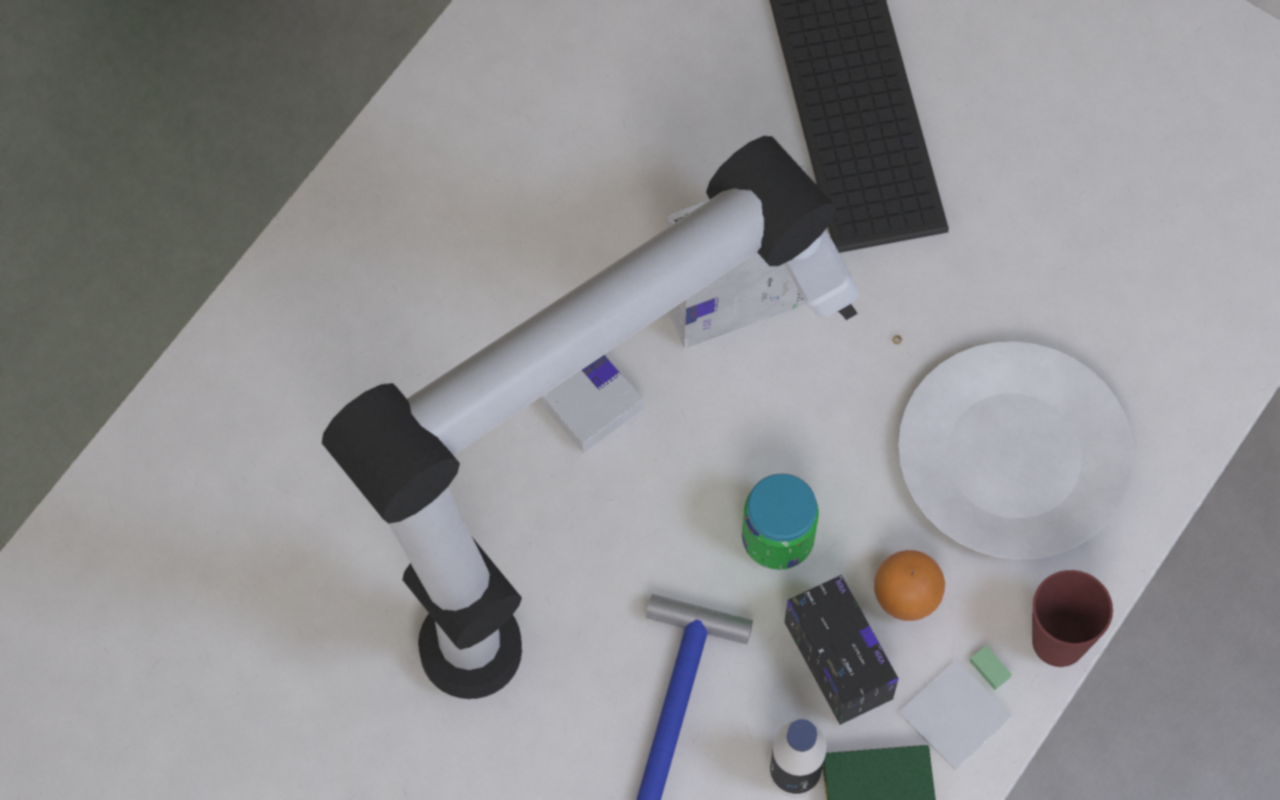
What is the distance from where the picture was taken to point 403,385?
336.3 cm

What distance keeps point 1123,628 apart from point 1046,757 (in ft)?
0.675

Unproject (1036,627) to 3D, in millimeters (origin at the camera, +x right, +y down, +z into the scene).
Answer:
(406, 233, 3162)

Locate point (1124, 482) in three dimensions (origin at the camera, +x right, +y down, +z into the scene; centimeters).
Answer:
(51.7, 8.8, 330.0)

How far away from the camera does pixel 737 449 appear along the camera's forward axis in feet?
10.944

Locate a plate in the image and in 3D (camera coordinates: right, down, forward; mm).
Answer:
(1016,450), at (406, 54, 3332)

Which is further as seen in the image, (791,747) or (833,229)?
(833,229)

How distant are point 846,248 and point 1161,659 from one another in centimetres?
90.2

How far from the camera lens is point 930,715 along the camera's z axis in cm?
321.6

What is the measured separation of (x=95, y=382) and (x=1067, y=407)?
4.744 feet

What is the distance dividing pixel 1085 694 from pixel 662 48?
1.066 meters

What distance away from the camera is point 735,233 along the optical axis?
109.39 inches

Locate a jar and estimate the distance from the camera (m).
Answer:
(780, 521), 3.201 m

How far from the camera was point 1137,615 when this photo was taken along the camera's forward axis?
4.039m

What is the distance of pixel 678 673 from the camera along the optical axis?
3.212m

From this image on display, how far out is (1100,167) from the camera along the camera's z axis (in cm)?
347.0

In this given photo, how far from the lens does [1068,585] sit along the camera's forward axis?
125.78 inches
